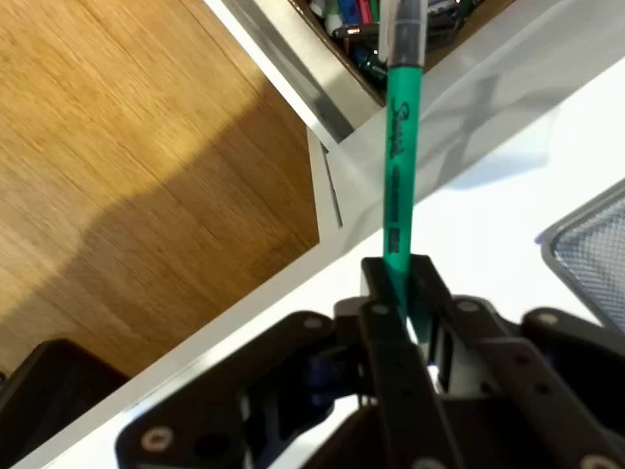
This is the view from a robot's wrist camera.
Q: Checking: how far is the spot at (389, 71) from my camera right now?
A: About 15.3 centimeters
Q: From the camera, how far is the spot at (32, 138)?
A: About 93.4 centimeters
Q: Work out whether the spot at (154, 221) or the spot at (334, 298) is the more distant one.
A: The spot at (154, 221)
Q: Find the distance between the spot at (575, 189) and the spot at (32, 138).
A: About 98.9 centimeters
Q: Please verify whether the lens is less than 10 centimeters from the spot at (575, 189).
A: No
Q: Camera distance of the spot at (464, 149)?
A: About 23.8 centimeters
